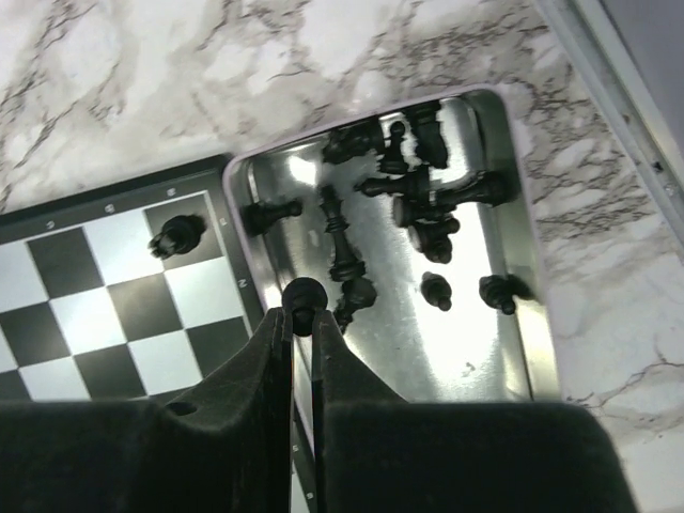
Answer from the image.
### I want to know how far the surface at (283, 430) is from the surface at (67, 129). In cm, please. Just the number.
20.3

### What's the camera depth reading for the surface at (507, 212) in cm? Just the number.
22.1

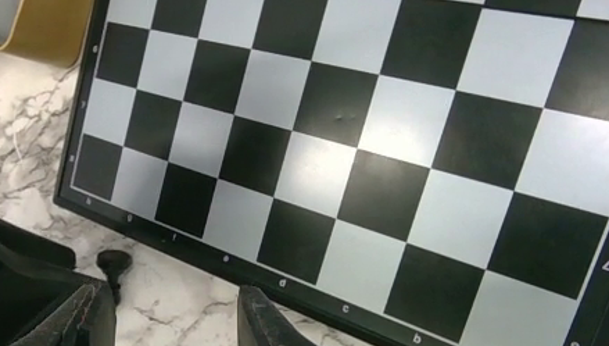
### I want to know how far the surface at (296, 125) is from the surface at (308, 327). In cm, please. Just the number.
9.6

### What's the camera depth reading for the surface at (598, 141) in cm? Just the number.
23.4

